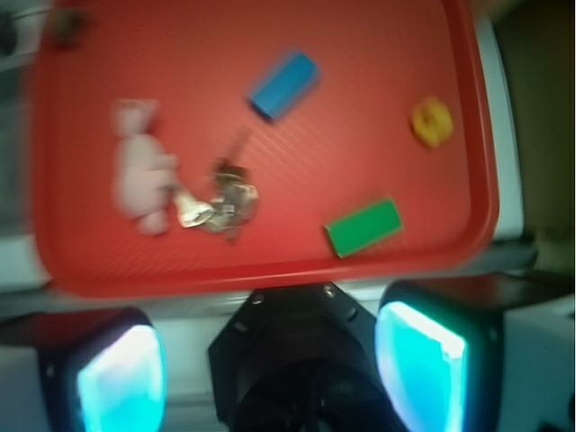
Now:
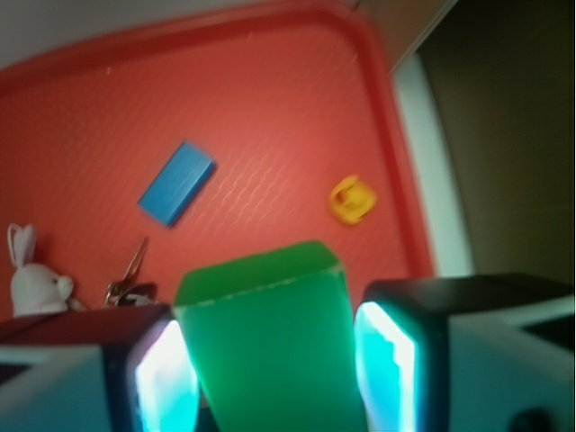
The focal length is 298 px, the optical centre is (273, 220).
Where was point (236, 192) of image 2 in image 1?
[333, 100]
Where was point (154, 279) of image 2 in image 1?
[255, 167]
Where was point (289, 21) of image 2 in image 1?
out of view
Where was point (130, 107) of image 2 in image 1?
[249, 16]
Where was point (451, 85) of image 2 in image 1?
[520, 38]
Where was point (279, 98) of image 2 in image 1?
[377, 26]
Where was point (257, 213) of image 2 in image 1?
[350, 121]
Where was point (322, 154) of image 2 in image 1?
[410, 78]
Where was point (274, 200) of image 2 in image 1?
[366, 111]
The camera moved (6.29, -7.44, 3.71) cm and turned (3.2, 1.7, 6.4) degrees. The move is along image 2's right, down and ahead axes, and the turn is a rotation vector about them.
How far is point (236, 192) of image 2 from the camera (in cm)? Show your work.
Match in image 1: (333, 100)
Lens distortion: small
Without the rotation = (333, 100) rotated by (-3.2, -1.7, -6.4) degrees = (310, 114)
Parallax in y = 114 − 192 = -78 px
Pixels from centre = 114 − 220 = -106 px
Depth = (focal length × move down − pixels from centre × move ahead) / parallax = (298 × (-7.44) − (-106) × 3.71) / (-78) = (-2217.12 − (-393.26)) / (-78) = -1823.86 / (-78) = 23.4 cm
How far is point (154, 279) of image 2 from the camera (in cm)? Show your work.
Match in image 1: (255, 167)
Lens distortion: small
Without the rotation = (255, 167) rotated by (-3.2, -1.7, -6.4) degrees = (241, 187)
Parallax in y = 187 − 279 = -92 px
Pixels from centre = 187 − 220 = -33 px
Depth = (focal length × move down − pixels from centre × move ahead) / parallax = (298 × (-7.44) − (-33) × 3.71) / (-92) = (-2217.12 − (-122.43)) / (-92) = -2094.69 / (-92) = 22.8 cm
